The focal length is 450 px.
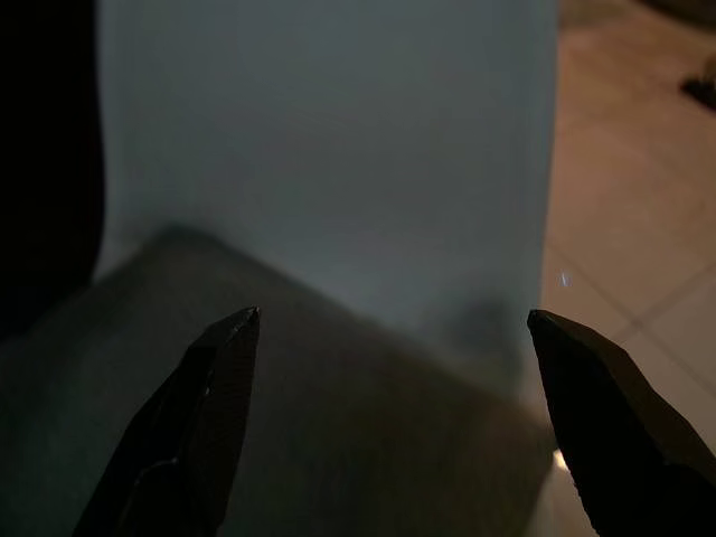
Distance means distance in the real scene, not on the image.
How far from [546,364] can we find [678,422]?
33 mm

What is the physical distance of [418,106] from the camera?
0.319m

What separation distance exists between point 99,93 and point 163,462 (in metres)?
0.380

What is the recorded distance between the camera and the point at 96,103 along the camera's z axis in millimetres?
366

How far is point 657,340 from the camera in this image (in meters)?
0.962

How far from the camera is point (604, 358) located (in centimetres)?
8.4

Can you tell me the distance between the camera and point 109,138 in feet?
1.263

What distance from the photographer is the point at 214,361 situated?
84 millimetres

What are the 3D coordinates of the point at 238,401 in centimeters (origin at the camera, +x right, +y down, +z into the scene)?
(-2.4, 2.8, 9.3)

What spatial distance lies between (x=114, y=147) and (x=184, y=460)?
15.41 inches

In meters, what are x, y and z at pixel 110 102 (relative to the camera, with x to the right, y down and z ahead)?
(-0.197, -0.128, 0.364)

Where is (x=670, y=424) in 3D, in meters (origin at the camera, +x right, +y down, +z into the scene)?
(0.049, 0.025, 0.070)

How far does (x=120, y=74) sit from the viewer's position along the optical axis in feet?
1.137

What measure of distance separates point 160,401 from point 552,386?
79 millimetres

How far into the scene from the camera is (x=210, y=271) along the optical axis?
395mm

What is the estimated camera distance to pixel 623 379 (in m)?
0.078
